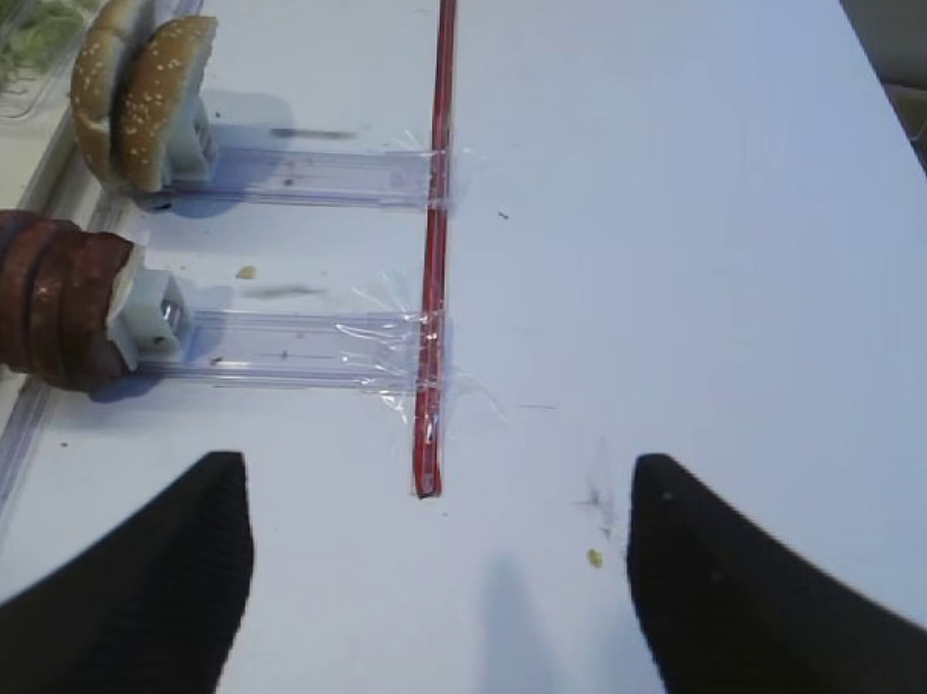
depth at the patties @ (39,297) (millimetres) = 279
the patties @ (39,297) offset from gripper (L/R) (millimetres; use signs: + is left) = +148
